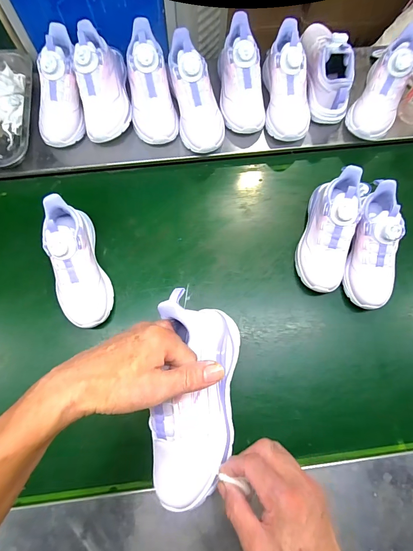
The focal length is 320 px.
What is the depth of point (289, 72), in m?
0.571
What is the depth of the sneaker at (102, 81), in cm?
58.8
